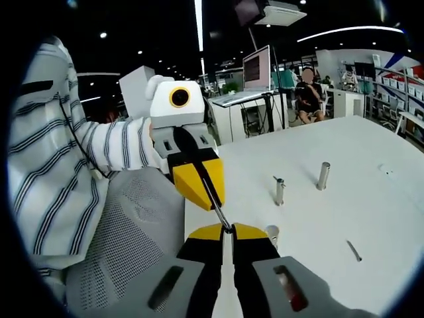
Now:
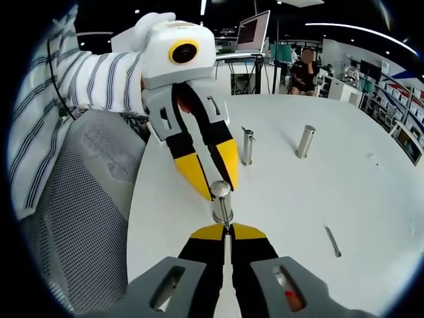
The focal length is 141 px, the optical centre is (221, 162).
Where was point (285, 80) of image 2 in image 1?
[291, 105]
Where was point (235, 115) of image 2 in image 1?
[256, 159]
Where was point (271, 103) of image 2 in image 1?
[286, 139]
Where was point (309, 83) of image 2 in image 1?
[315, 103]
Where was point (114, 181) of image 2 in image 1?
[162, 230]
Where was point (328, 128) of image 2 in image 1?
[340, 153]
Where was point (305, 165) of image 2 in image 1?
[325, 195]
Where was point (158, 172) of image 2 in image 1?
[204, 220]
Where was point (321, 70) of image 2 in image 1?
[322, 85]
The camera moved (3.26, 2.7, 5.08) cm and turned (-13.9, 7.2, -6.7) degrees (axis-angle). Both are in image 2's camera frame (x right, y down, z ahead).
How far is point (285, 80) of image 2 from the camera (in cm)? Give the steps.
Match in image 1: (291, 105)
Lens distortion: too large to triangulate
Depth by eye ≈ 195.0 cm
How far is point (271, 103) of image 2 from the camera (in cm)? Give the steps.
Match in image 1: (286, 139)
Lens distortion: too large to triangulate
Depth by eye ≈ 45.1 cm
